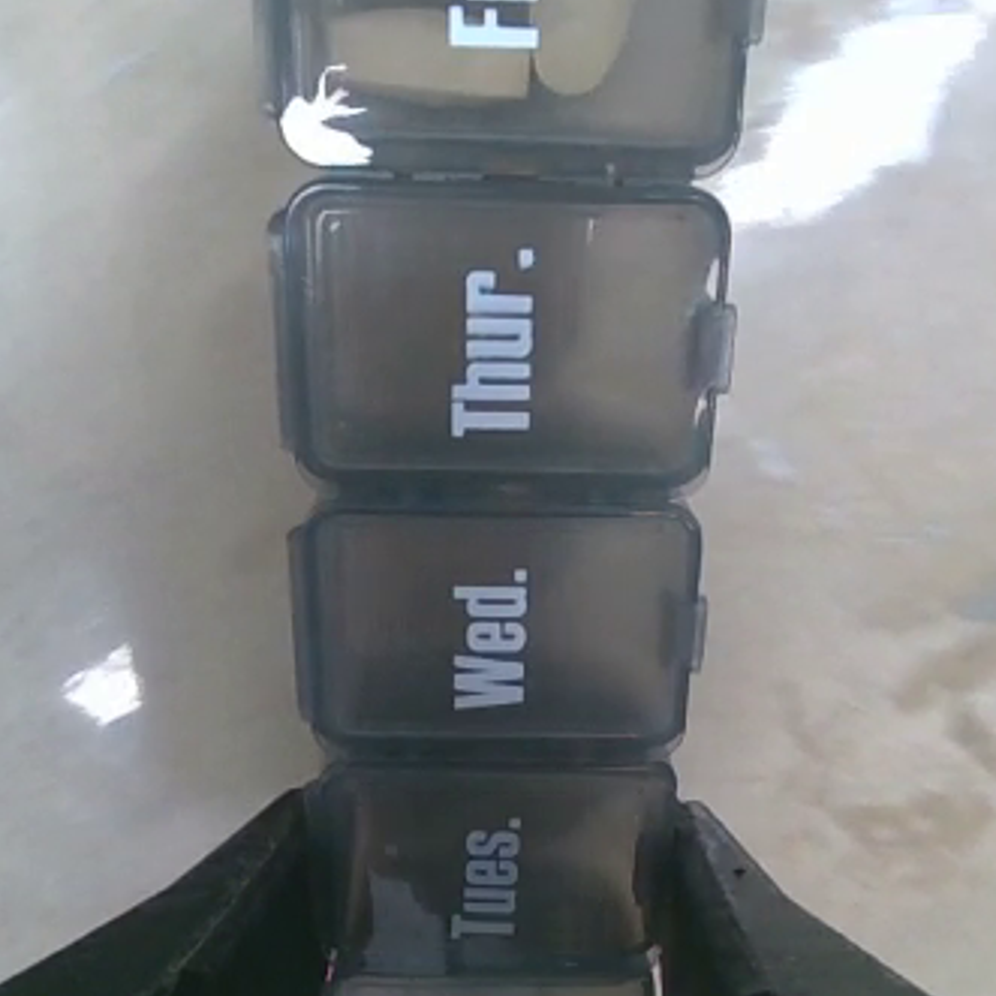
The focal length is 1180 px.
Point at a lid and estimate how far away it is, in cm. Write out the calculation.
Position in the image: (443, 28)
Edges: (266, 36), (756, 36)
Apparent size = 756 − 266 = 490 px
Actual size ≈ 4.0 cm
Distance = focal length × actual size ÷ apparent size = 1180 × 4.0 ÷ 490 = 9.6 cm
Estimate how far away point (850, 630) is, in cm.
16.2
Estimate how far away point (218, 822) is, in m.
0.156
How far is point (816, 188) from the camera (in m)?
0.136
